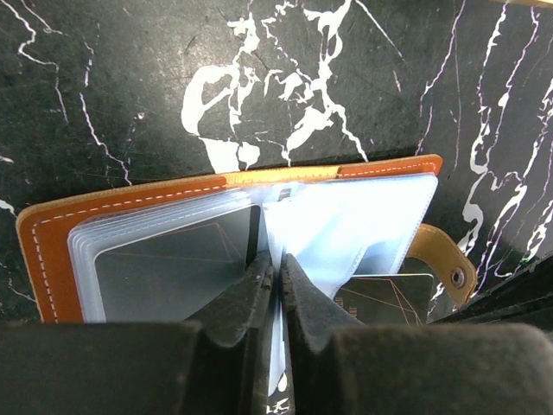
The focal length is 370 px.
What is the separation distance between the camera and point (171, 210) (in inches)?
4.50

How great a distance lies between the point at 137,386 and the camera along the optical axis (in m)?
0.030

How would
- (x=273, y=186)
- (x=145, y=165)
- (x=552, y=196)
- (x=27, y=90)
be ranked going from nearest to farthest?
(x=27, y=90), (x=145, y=165), (x=273, y=186), (x=552, y=196)

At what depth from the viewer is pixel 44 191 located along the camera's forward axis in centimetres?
9.8

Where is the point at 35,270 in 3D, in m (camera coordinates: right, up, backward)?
(-0.066, -0.017, -0.103)

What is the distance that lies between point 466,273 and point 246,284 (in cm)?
12.6

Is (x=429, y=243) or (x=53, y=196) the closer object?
(x=53, y=196)

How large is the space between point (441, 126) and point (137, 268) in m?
0.137

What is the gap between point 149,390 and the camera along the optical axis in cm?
3.0

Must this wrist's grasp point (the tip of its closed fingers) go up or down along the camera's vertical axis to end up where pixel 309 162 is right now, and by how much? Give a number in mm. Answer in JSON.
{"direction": "up", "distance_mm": 36}

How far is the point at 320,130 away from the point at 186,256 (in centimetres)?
6.4

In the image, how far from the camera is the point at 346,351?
0.104 ft

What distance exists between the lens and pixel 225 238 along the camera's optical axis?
12.8 centimetres

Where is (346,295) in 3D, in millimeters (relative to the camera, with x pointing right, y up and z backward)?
(29, -37, -157)

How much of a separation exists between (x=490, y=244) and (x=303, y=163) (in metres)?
0.191

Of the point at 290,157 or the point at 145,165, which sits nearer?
the point at 145,165

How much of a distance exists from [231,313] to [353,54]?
0.092m

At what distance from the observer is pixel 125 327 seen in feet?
0.110

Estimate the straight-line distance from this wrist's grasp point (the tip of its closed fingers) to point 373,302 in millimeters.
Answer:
46

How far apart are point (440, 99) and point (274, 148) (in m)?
0.079

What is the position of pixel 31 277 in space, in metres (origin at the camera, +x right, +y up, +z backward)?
(-0.068, -0.020, -0.103)

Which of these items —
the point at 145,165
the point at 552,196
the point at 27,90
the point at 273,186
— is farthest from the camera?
the point at 552,196

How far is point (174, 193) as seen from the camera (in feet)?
0.374

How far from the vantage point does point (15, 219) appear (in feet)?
0.321

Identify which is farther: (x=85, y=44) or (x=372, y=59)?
(x=372, y=59)

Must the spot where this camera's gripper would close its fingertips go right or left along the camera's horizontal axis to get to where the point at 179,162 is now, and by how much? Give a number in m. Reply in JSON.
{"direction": "left", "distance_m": 0.028}

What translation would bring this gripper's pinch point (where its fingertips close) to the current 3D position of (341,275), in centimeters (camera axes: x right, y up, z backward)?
(2.8, -0.9, -0.6)
